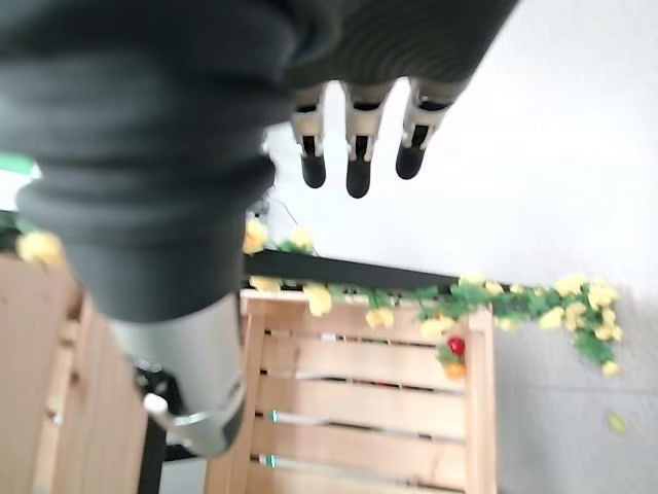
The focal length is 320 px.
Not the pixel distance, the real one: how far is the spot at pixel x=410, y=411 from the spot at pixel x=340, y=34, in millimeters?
Going straight from the spot at pixel x=410, y=411 to the spot at pixel x=340, y=34 covers 605 mm.
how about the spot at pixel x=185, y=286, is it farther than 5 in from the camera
no
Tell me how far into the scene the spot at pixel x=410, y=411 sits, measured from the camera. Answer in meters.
Relative to the camera, the spot at pixel x=410, y=411 sits at a depth of 0.565 m.
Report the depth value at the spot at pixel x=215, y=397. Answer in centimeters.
Along the camera's viewing axis, the spot at pixel x=215, y=397 is 8.0 cm out.
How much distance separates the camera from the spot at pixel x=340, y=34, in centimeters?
Seen from the camera, the spot at pixel x=340, y=34 lies at a depth of 6.7 cm.
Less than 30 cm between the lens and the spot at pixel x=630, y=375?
no
